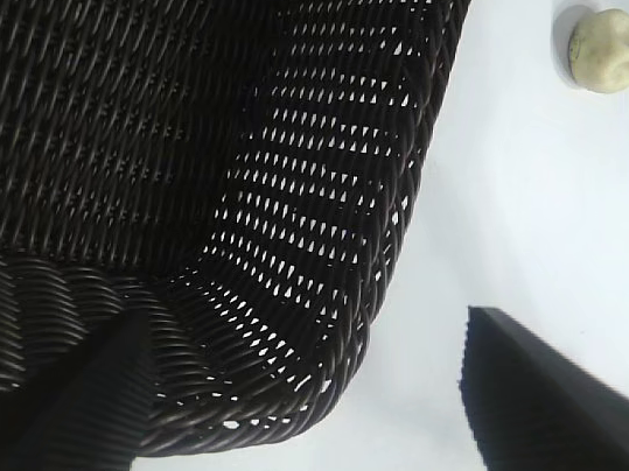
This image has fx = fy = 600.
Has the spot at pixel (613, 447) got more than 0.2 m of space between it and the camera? no
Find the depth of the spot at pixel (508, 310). approx. 0.453 m
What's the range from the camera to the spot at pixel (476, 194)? approx. 0.411 m
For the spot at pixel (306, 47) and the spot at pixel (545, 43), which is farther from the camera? the spot at pixel (545, 43)
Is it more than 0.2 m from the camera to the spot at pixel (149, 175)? yes
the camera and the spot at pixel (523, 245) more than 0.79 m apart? no
